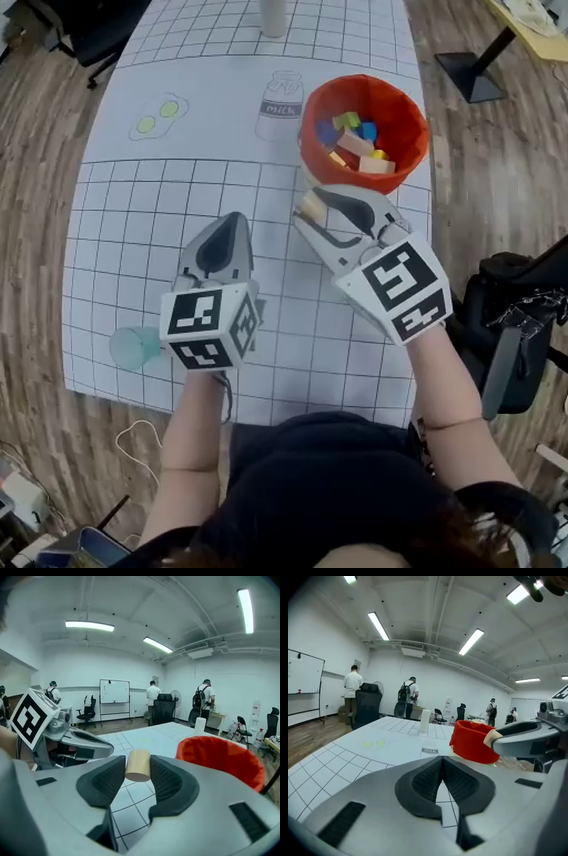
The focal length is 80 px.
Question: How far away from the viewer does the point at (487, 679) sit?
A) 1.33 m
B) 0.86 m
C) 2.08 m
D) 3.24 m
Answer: D)

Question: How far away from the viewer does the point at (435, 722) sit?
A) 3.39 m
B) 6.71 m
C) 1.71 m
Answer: A)

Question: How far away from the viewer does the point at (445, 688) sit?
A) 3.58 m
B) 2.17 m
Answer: A)

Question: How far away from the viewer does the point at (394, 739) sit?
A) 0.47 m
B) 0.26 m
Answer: A)

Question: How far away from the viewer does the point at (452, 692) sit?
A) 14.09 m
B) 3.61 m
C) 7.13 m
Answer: B)

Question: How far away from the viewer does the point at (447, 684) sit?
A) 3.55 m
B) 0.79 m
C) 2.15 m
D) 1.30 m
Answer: A)

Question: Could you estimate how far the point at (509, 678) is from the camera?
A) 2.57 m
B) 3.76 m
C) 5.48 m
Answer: A)

